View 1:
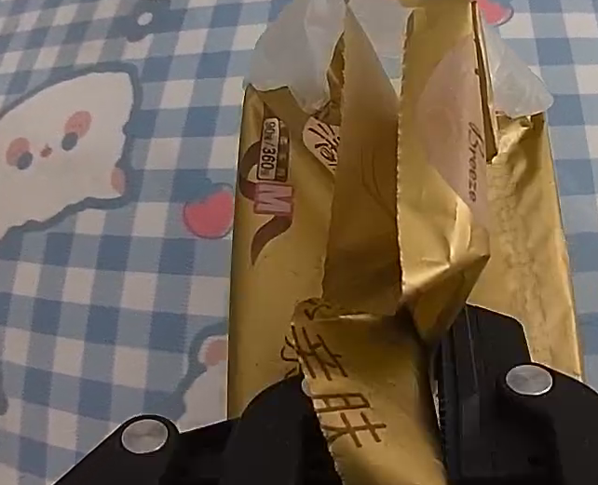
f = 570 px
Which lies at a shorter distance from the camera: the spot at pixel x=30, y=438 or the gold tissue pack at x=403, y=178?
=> the gold tissue pack at x=403, y=178
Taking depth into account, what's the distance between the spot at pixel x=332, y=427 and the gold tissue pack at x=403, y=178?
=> roughly 3.5 cm
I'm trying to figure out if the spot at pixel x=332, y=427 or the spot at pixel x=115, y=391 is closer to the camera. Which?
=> the spot at pixel x=332, y=427
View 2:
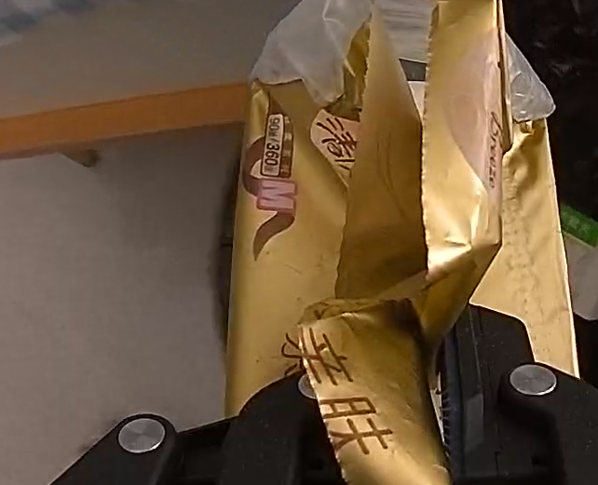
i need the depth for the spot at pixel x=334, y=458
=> roughly 8.1 cm
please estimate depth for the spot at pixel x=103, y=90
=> roughly 34.8 cm
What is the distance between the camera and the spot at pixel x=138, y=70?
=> roughly 32.4 cm
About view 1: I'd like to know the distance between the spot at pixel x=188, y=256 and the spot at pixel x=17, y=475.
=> roughly 12.4 cm
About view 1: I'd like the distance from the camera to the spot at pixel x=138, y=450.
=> roughly 7.6 cm
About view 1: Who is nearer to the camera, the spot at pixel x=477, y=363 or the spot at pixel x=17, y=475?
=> the spot at pixel x=477, y=363
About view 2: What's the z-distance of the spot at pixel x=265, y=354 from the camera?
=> roughly 11.7 cm
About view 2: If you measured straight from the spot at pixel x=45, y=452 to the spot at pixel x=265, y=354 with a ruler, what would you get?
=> roughly 52.3 cm
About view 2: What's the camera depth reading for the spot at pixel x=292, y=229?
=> roughly 12.1 cm
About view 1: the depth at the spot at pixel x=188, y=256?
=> roughly 22.0 cm
